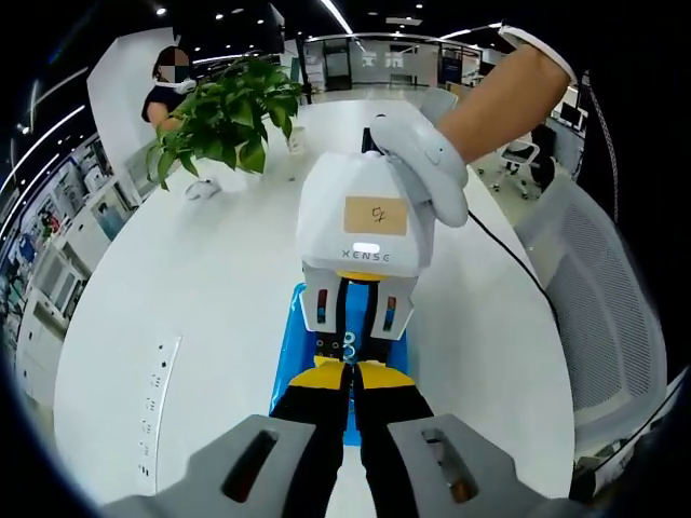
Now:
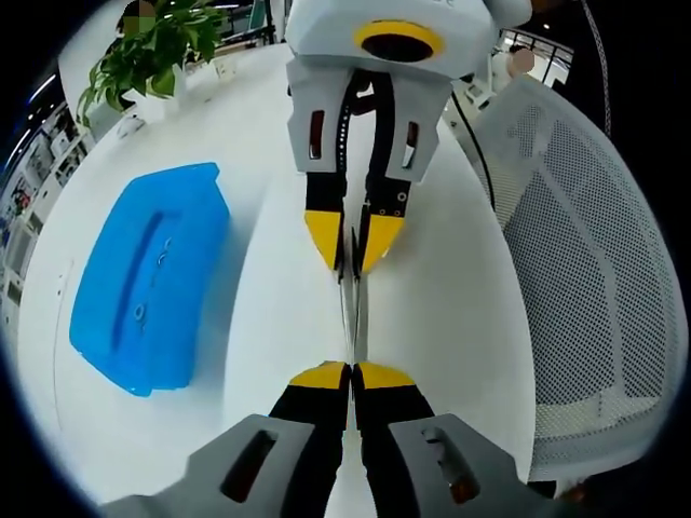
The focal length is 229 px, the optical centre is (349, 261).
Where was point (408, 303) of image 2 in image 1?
[506, 356]
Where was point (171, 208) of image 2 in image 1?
hidden
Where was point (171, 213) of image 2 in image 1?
hidden
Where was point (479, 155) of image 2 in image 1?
[529, 242]
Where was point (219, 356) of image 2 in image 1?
hidden
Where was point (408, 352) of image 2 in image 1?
[509, 380]
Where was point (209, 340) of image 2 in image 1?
hidden
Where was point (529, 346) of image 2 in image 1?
[565, 368]
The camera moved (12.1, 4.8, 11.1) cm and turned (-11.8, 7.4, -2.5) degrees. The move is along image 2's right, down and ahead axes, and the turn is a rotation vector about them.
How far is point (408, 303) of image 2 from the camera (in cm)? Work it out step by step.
Match in image 1: (506, 356)
Lens distortion: too large to triangulate
Depth ≈ 15.2 cm
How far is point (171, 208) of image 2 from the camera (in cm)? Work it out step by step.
Match in image 1: hidden, so can't triangulate
Depth ≈ 16.9 cm
